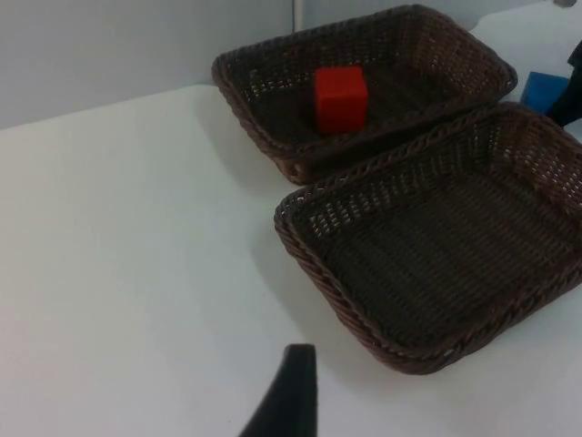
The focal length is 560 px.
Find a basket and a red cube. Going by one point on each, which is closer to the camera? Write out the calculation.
Basket: pixel (433, 245), depth ≈ 50.9 cm
Red cube: pixel (340, 86), depth ≈ 57.7 cm
Comparison: 50.9 < 57.7
Answer: basket
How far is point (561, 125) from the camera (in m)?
0.573
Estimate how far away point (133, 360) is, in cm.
45.3
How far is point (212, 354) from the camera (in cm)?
45.5
